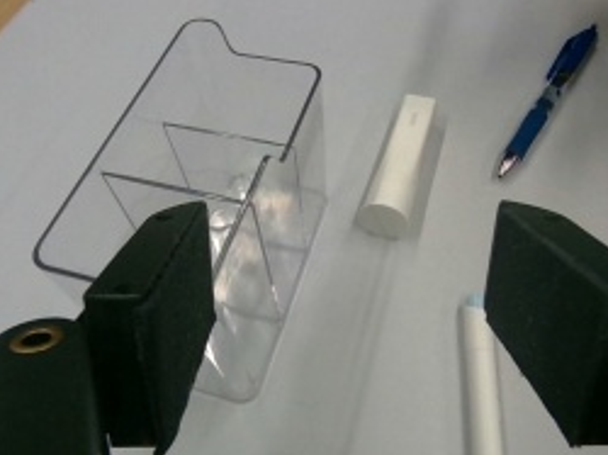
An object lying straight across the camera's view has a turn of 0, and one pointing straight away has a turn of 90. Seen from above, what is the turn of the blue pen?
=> Approx. 55 deg
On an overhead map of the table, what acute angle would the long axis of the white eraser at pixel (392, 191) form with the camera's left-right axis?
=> Approx. 68 deg
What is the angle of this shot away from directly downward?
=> Approx. 35 deg
